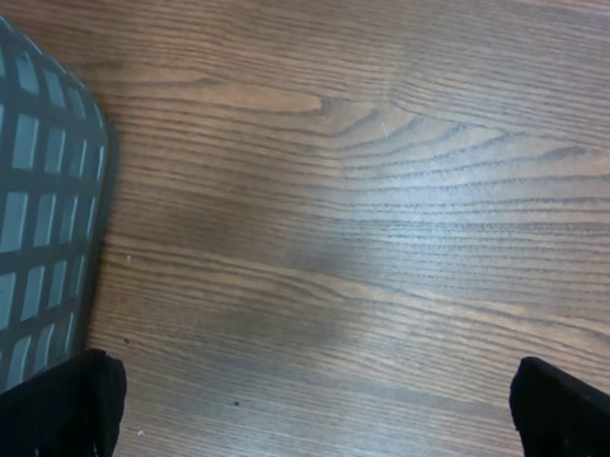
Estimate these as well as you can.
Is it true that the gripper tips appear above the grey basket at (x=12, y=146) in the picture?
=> no
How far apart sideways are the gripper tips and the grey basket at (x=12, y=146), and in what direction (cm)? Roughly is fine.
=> left 12
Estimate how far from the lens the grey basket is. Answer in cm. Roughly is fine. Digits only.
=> 17
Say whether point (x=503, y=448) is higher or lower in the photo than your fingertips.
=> lower
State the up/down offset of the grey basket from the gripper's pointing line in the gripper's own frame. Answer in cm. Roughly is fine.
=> up 3
